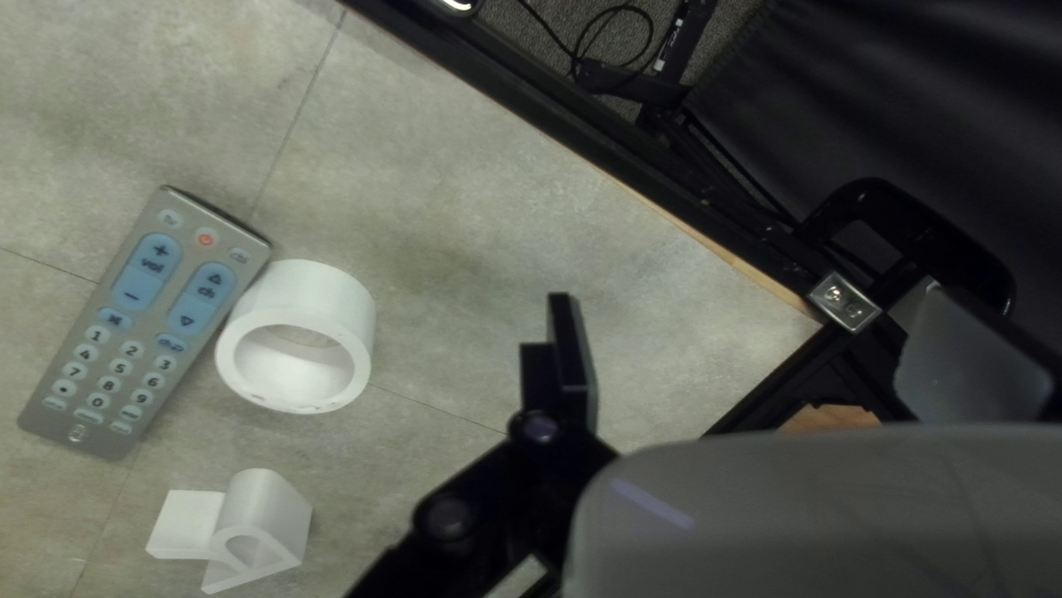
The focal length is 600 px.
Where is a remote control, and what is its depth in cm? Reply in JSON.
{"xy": [189, 260], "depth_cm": 24.8}
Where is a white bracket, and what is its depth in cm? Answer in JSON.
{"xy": [238, 528], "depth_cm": 32.5}
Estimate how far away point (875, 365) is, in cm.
31.4
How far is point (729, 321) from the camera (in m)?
0.332
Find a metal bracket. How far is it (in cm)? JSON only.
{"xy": [835, 293], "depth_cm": 32.1}
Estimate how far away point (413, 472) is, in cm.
37.4
